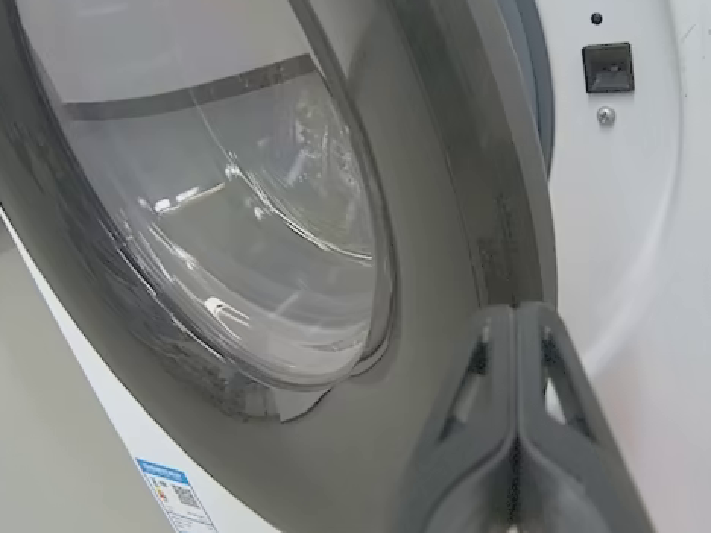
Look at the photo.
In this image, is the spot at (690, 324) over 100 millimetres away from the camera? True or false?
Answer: true
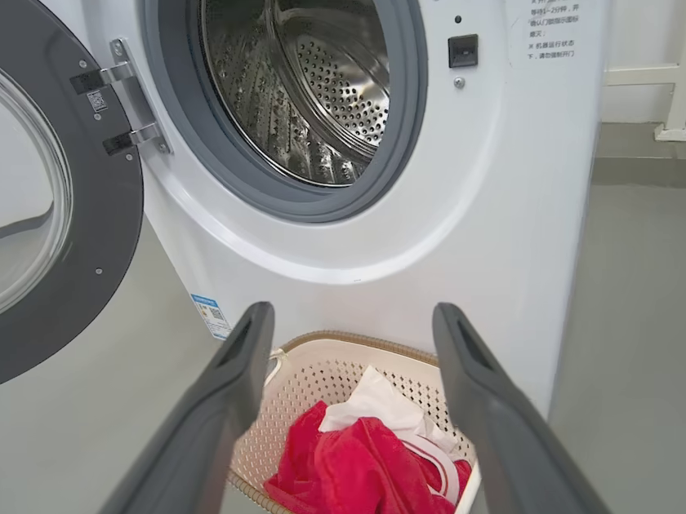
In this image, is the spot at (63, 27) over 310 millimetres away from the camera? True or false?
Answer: true
